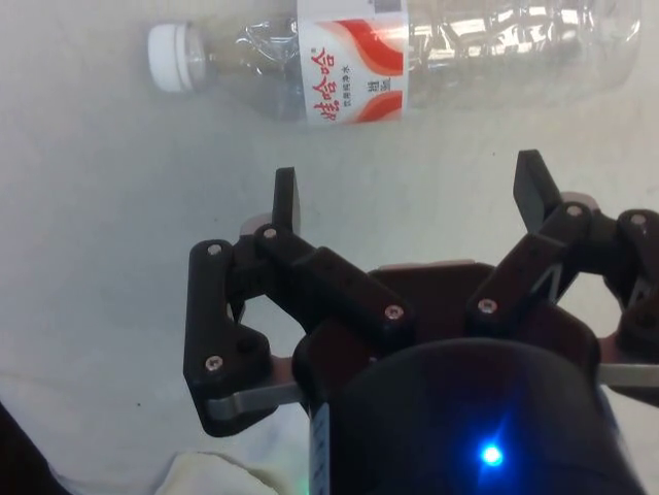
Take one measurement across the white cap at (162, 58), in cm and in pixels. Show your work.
True size ≈ 1.7 cm
Opposite edges: (150, 60), (186, 57)
Size in pixels = √((186 - 150)² + (60 - 57)²) = 36 px
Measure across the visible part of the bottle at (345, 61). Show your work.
True size ≈ 22.7 cm
Opposite edges: (149, 61), (633, 61)
Size in pixels = 633 - 149 = 484 px
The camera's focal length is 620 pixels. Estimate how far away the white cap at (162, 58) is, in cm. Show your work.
Depth = focal length × true size / size in pixels = 620 × 1.7 / 36 = 29.3 cm
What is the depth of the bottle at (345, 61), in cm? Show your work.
Depth = focal length × true size / size in pixels = 620 × 22.7 / 484 = 29.1 cm
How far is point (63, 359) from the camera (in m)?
0.525
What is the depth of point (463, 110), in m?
0.369
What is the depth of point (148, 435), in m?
0.609
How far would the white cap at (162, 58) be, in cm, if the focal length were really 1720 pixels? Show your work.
Depth = focal length × true size / size in pixels = 1720 × 1.7 / 36 = 81.2 cm
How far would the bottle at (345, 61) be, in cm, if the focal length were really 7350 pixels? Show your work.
Depth = focal length × true size / size in pixels = 7350 × 22.7 / 484 = 344.7 cm
